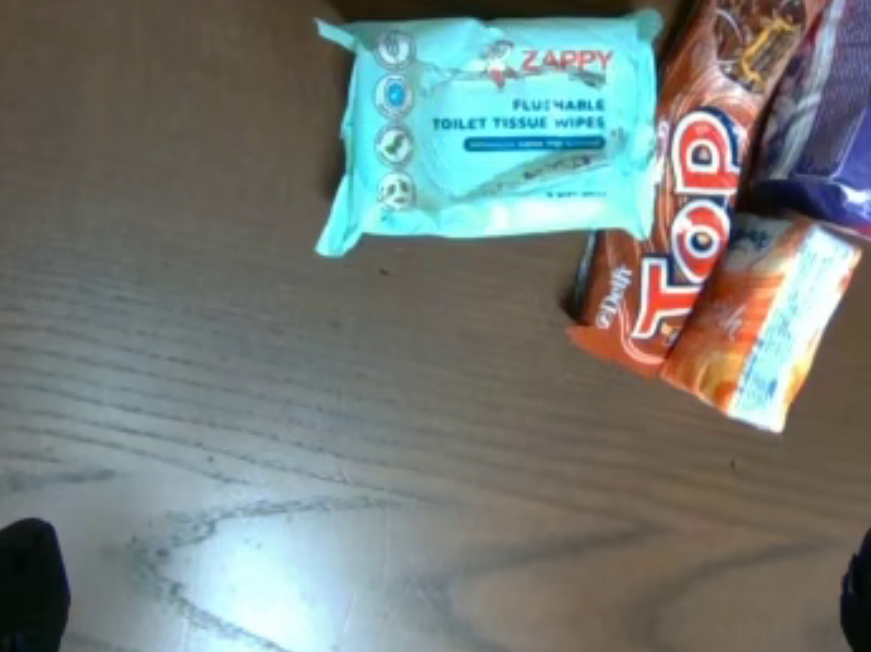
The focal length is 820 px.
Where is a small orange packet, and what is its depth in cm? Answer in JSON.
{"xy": [738, 362], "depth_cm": 28.7}
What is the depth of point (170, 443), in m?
0.300
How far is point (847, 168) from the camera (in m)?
0.279
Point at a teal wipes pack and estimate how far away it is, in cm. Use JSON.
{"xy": [498, 117], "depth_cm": 27.5}
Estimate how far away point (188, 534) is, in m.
0.307
